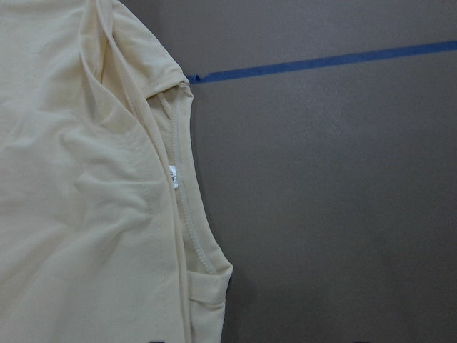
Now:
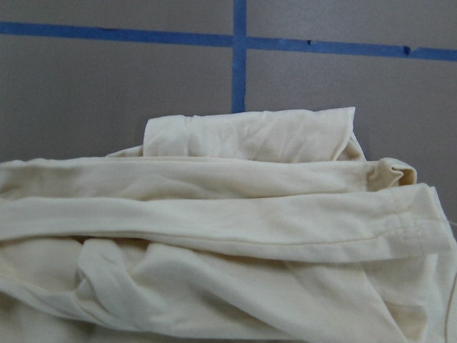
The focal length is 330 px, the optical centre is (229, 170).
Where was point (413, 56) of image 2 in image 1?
[203, 81]
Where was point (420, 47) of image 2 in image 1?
[209, 72]
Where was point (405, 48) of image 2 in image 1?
[196, 75]
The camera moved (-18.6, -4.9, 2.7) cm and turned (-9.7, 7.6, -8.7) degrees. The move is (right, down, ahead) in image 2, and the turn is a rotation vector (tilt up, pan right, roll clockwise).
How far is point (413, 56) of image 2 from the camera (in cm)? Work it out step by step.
Match in image 1: (203, 81)
Lens distortion: small
Corrected for the turn = (203, 81) rotated by (9.7, -7.6, 8.7) degrees = (175, 9)
Parallax in x = 175 - 413 = -238 px
Pixels from centre = 175 - 229 = -54 px
Depth = (focal length * move right - pixels from centre * move ahead) / parallax = (330 * (-18.6) - (-54) * 2.7) / (-238) = (-6138 - (-145.8)) / (-238) = -5992.2 / (-238) = 25.2 cm
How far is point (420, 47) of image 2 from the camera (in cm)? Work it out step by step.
Match in image 1: (209, 72)
Lens distortion: small
Corrected for the turn = (209, 72) rotated by (9.7, -7.6, 8.7) degrees = (183, 0)
Parallax in x = 183 - 420 = -237 px
Pixels from centre = 183 - 229 = -46 px
Depth = (focal length * move right - pixels from centre * move ahead) / parallax = (330 * (-18.6) - (-46) * 2.7) / (-237) = (-6138 - (-124.2)) / (-237) = -6013.8 / (-237) = 25.4 cm
